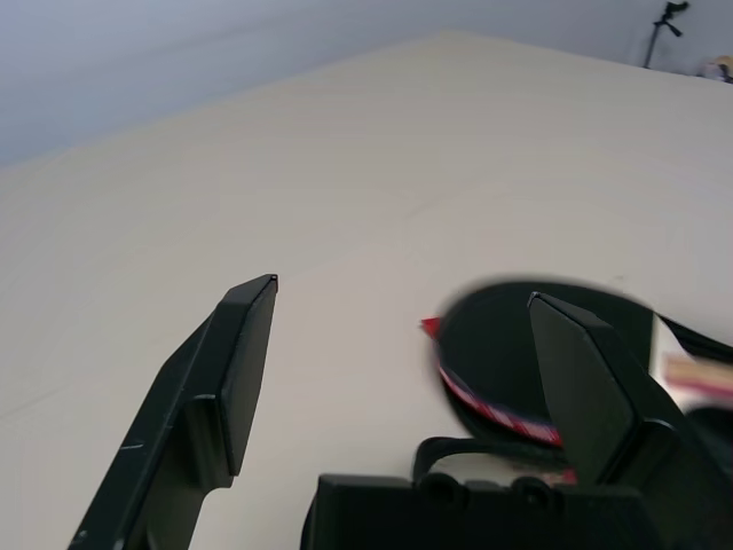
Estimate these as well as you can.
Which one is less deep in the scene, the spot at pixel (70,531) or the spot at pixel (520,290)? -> spot at pixel (70,531)
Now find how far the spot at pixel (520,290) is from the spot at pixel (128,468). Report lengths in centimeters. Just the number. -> 35.9
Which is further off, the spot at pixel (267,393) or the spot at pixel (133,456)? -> spot at pixel (267,393)
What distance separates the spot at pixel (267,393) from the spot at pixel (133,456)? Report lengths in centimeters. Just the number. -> 28.7
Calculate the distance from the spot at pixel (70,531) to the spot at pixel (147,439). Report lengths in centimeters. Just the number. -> 28.7
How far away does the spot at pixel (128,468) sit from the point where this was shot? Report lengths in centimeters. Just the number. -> 6.5
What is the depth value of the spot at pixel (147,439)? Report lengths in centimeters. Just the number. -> 6.9
